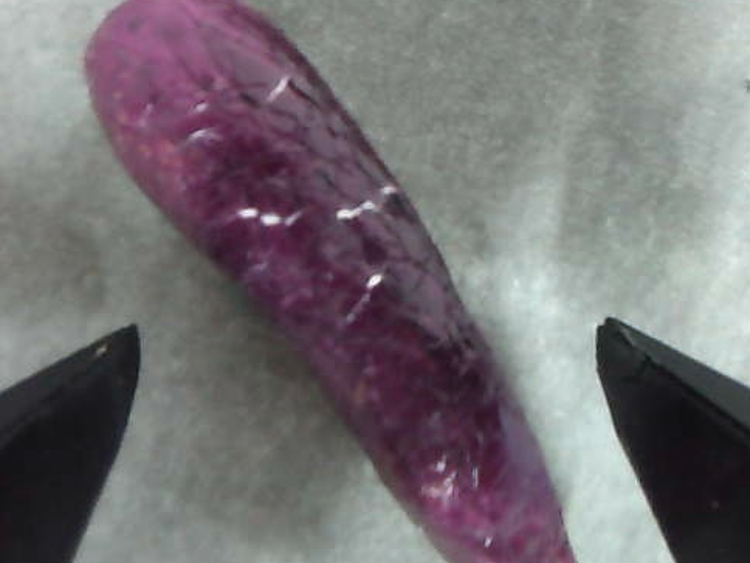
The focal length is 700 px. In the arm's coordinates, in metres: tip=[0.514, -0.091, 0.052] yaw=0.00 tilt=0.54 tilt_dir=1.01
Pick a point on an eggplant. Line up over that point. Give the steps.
Eggplant: at (315, 264)
Going straight down, the gripper lands at: (371, 345)
Gap right in the image ≈ -0.013 m
Gap up in the image ≈ 0.015 m
Image right, in the arm's axes = (cos(yaw), sin(yaw)) = (cos(0.00), sin(0.00)) = (1.000, 0.000)
Image up, in the arm's axes = (-sin(yaw), cos(yaw)) = (0.000, 1.000)
Move = gap right × image right + gap up × image up = -0.013 × (1.000, 0.000) + 0.015 × (0.000, 1.000) = (-0.013, 0.015) m
Target = tip + move = (0.514, -0.091) + (-0.013, 0.015) = (0.501, -0.076) m
Distance to move = √((-0.013)² + 0.015²) = 0.01985 m
Lined up already (within 0.02 m)? 0.01985 < 0.02, so yes
